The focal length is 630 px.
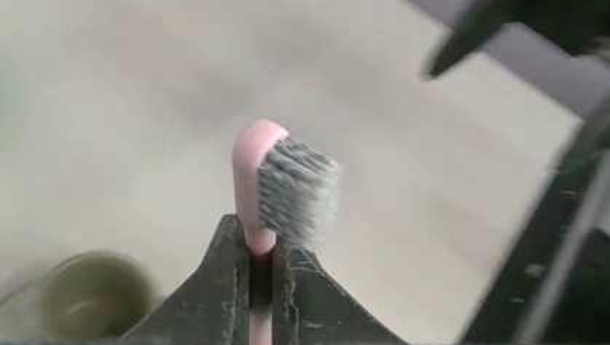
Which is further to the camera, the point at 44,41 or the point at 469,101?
the point at 469,101

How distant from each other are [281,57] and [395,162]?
155 mm

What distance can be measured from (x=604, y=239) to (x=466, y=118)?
0.173 metres

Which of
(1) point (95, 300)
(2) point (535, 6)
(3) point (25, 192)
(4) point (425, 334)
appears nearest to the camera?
(2) point (535, 6)

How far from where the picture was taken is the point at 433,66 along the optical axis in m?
0.291

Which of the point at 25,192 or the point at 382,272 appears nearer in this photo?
the point at 25,192

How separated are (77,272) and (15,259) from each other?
74 mm

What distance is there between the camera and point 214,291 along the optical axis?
0.317ft

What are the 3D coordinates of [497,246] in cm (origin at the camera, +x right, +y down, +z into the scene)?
(16.6, 6.4, 55.5)

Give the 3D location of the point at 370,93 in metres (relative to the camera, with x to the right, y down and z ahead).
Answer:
(0.065, -0.079, 0.629)

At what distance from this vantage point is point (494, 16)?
0.963 ft

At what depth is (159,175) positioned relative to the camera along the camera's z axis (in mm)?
485

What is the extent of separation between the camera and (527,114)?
2.278ft

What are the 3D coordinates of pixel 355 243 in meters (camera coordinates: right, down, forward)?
(0.040, 0.057, 0.505)

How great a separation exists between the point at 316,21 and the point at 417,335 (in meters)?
0.360

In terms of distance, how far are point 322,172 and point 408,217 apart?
44.9cm

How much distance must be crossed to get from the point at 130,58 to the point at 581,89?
0.520 metres

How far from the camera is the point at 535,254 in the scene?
0.567 m

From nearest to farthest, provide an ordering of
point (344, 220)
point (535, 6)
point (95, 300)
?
point (535, 6)
point (95, 300)
point (344, 220)

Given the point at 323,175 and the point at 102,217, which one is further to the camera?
the point at 102,217

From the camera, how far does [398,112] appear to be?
62.5 cm

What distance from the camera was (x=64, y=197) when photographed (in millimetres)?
446

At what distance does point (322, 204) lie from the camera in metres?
0.105
